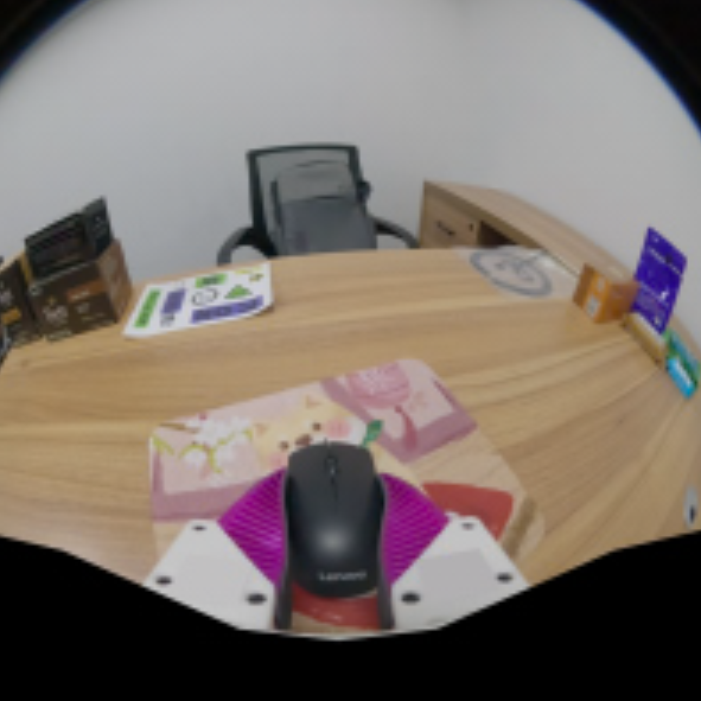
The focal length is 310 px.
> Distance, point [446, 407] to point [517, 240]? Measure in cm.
70.6
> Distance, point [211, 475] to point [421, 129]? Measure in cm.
168.4
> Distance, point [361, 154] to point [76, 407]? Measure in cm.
152.4
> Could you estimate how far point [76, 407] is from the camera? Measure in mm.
221
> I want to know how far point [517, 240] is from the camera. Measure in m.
0.729
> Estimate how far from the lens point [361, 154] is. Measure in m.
1.304
